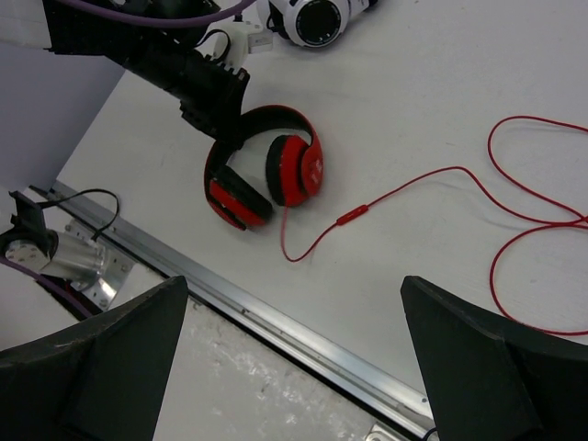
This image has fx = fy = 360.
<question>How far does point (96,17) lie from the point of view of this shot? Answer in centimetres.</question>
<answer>32.5 cm</answer>
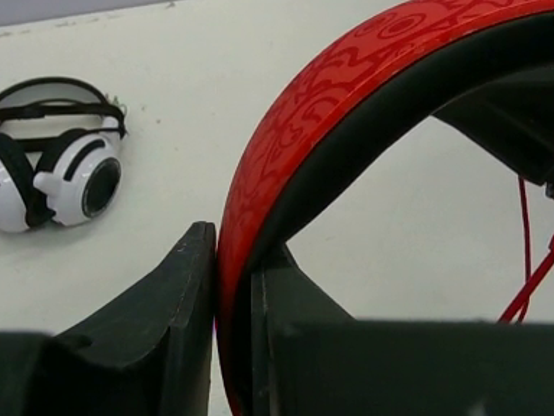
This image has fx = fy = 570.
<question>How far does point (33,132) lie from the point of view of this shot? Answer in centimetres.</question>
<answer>62.3 cm</answer>
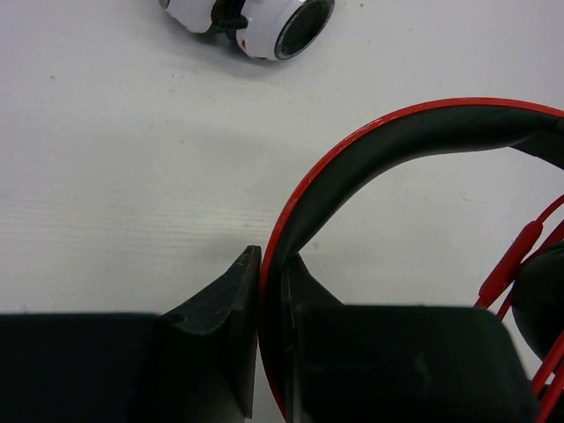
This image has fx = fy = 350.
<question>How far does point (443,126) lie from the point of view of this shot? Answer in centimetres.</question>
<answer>11.7 cm</answer>
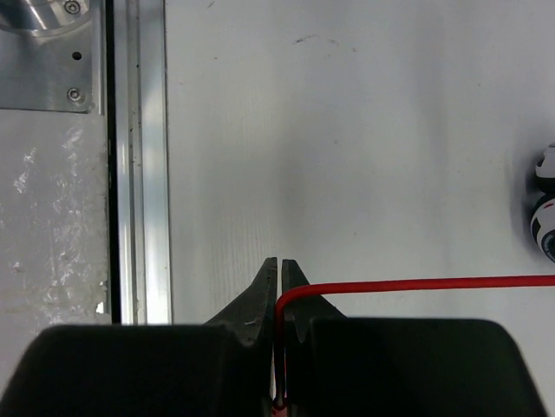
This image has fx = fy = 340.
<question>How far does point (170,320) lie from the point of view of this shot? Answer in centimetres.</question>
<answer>26.4 cm</answer>
